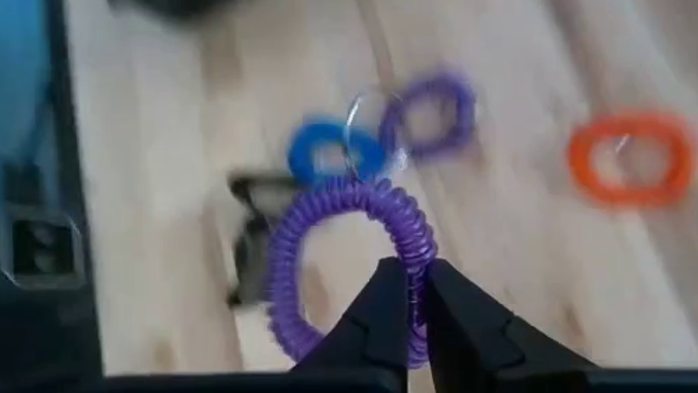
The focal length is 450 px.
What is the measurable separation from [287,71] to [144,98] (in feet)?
0.359

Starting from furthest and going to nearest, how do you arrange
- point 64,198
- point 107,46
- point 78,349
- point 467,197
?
point 107,46 > point 64,198 > point 78,349 > point 467,197

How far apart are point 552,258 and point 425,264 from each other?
142 millimetres

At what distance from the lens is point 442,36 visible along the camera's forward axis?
0.258 m

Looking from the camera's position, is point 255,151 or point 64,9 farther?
point 64,9

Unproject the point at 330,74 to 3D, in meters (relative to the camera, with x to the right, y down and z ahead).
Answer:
(-0.011, -0.075, 0.278)

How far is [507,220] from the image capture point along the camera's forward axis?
0.226 meters

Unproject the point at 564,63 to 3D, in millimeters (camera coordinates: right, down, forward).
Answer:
(115, -71, 232)

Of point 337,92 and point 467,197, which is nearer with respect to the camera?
point 467,197

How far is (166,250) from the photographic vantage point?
29.0cm

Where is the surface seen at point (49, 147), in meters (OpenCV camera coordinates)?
(-0.210, -0.035, 0.329)

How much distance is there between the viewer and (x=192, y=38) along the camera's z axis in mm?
320

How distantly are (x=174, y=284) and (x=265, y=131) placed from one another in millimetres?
109

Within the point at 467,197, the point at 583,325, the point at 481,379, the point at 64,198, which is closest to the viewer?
the point at 481,379

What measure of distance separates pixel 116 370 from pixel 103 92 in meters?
0.192

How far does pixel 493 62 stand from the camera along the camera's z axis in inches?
9.66

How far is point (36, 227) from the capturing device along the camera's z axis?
278 mm

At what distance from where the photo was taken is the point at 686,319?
0.627 feet

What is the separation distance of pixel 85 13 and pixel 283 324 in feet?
1.159

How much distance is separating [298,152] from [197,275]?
3.85 inches

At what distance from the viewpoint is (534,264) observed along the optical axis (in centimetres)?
21.7

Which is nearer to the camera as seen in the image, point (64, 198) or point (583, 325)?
point (583, 325)

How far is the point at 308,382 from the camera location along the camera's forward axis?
0.035 metres
